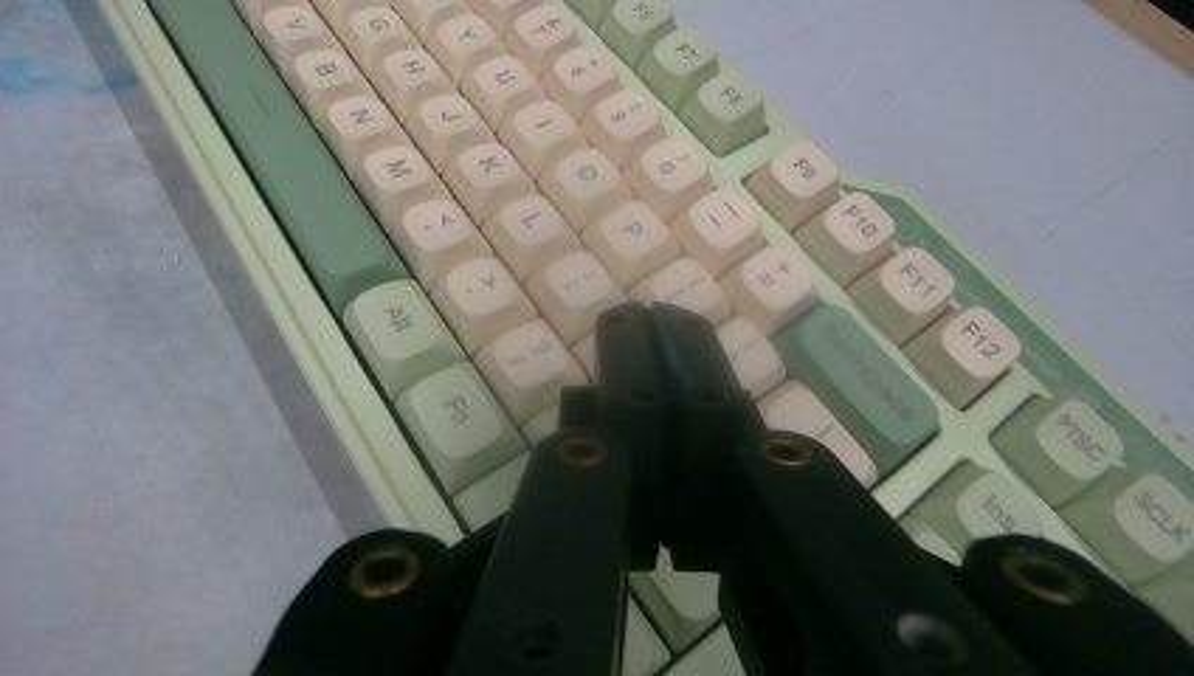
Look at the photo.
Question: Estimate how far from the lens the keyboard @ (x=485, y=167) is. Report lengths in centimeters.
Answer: roughly 14.6 centimeters

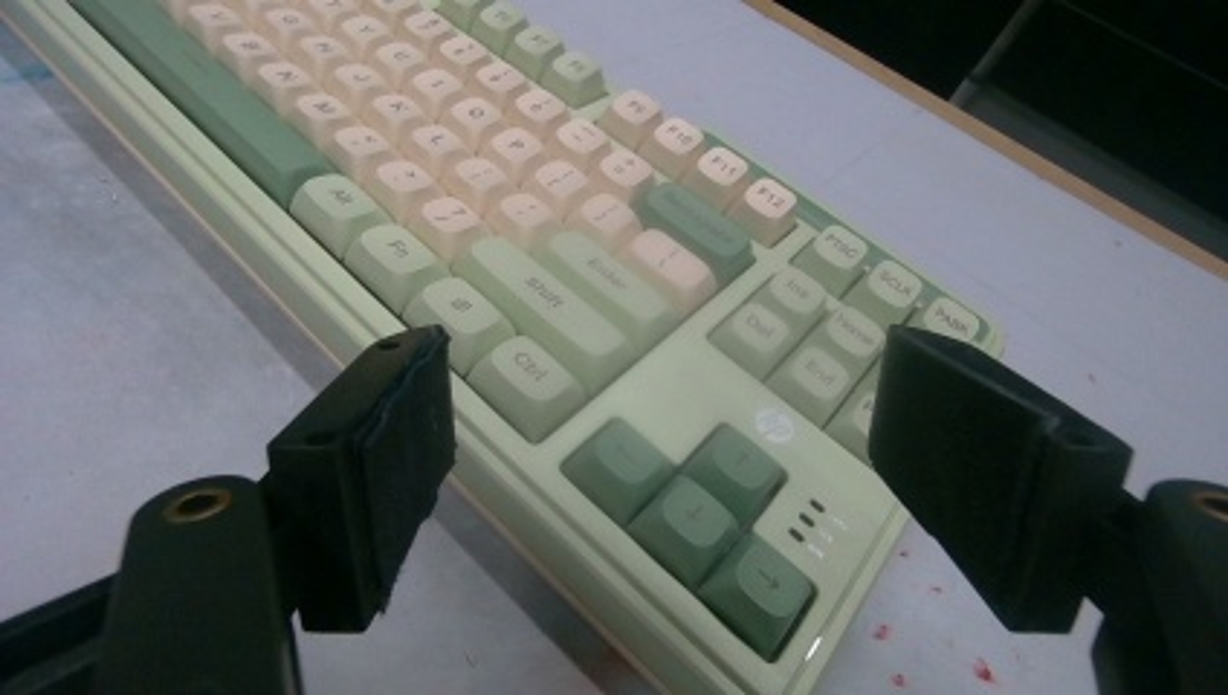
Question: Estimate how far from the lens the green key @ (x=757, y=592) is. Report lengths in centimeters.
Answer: roughly 12.2 centimeters

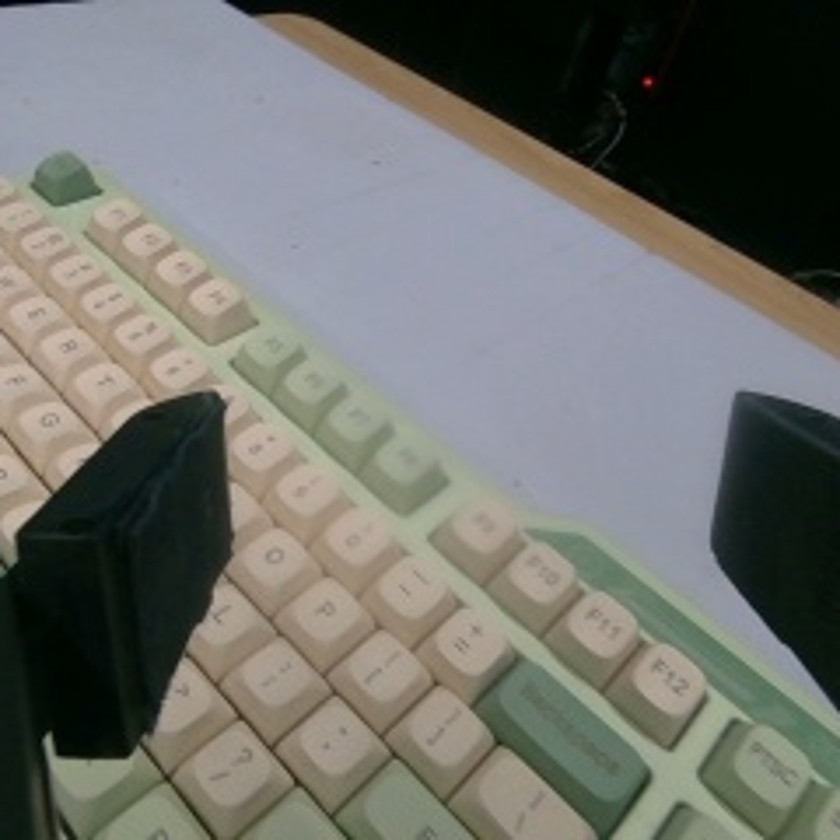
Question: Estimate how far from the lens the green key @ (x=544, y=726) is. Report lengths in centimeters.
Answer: roughly 16.4 centimeters

